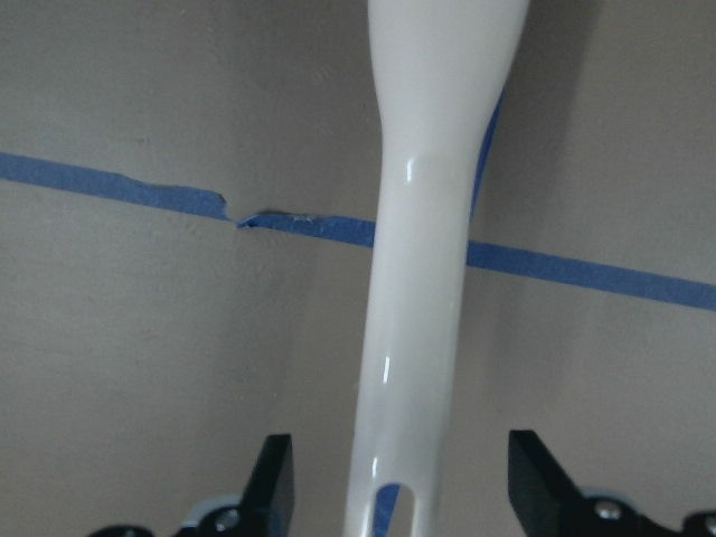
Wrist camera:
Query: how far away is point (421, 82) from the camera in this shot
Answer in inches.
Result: 4.8 in or so.
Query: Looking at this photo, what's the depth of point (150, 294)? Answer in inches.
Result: Approximately 8.0 in.
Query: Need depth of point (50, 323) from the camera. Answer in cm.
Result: About 21.0 cm.
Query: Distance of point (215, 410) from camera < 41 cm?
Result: yes
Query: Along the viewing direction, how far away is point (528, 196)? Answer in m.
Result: Looks like 0.181 m.
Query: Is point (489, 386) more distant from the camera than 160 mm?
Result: yes
